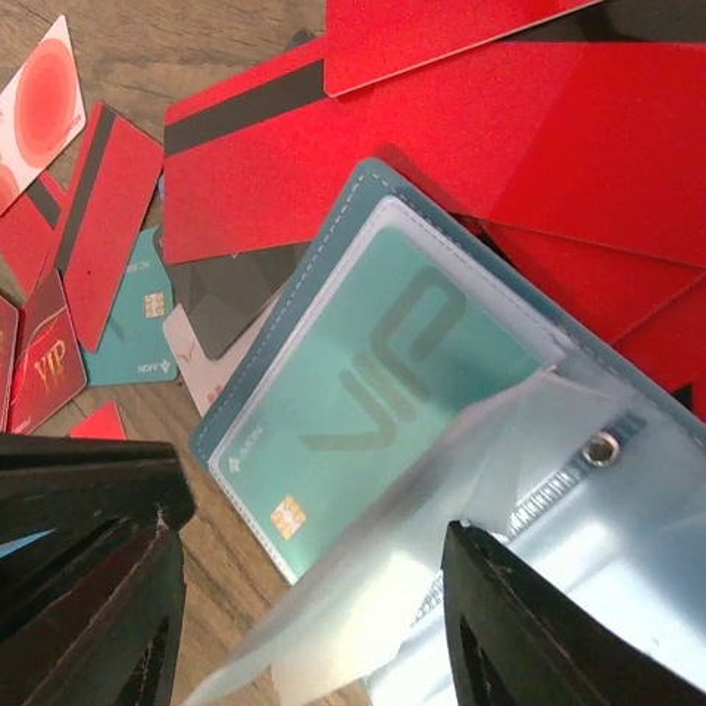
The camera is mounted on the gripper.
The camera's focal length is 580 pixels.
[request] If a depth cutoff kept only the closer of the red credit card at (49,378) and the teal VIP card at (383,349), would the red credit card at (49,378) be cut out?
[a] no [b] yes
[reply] [b] yes
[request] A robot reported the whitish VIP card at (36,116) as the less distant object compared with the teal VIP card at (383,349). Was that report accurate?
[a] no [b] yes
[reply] [a] no
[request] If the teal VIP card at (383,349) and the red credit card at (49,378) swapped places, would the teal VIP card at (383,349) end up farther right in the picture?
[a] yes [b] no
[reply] [b] no
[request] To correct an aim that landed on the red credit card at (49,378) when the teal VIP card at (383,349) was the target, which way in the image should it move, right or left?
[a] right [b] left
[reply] [a] right
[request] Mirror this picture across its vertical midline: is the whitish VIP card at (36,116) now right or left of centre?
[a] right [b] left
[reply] [a] right
